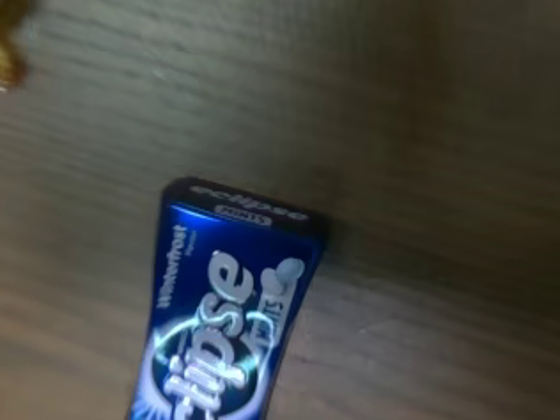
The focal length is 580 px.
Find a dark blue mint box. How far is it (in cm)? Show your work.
Pixel: (241, 241)
Opposite edges: (152, 314), (282, 354)
Size in the image = √((282 − 152)² + (354 − 314)²) = 136 px
Real size ≈ 3.6 cm
Distance = focal length × real size / size in the image = 580 × 3.6 / 136 = 15.4 cm
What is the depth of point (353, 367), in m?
0.16
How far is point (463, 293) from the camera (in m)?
0.15
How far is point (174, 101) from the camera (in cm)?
14.5
